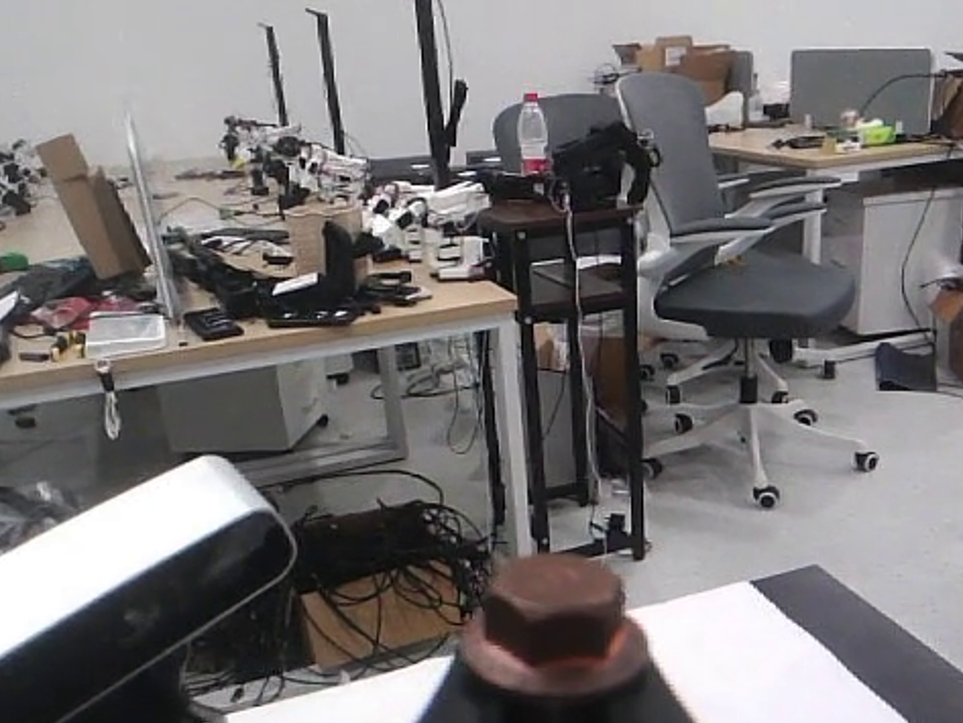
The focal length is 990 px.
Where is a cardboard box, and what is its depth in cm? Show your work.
Position in the image: (104, 229)
Endpoints: (68, 219), (117, 194)
Size in the image = sqrt((117 - 68)^2 + (219 - 194)^2) = 55 px
Physical size ≈ 11.2 cm
Depth = focal length * physical size / size in the image = 990 * 11.2 / 55 = 201.6 cm
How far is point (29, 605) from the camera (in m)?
0.173
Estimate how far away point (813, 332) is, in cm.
257.4
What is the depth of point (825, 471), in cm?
285.4
